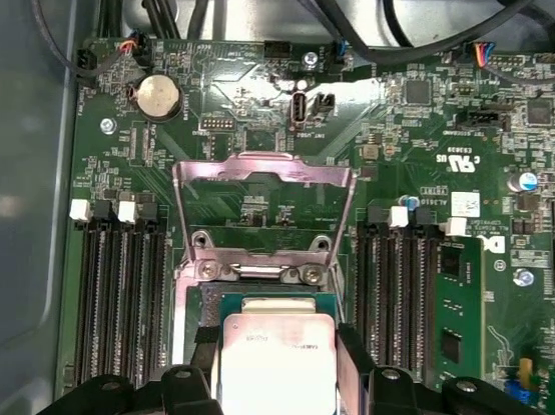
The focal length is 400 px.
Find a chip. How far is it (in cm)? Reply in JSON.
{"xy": [418, 90], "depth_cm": 18.9}
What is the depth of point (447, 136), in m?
0.187
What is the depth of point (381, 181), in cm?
18.5
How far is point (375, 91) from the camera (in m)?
0.189
